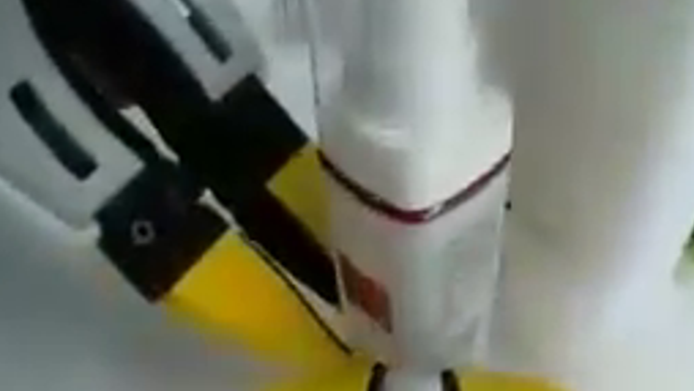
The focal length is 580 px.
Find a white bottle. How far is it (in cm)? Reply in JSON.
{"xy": [413, 121], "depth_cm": 8.4}
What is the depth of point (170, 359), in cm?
15.1
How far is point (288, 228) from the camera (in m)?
0.14
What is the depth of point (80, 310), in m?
0.16
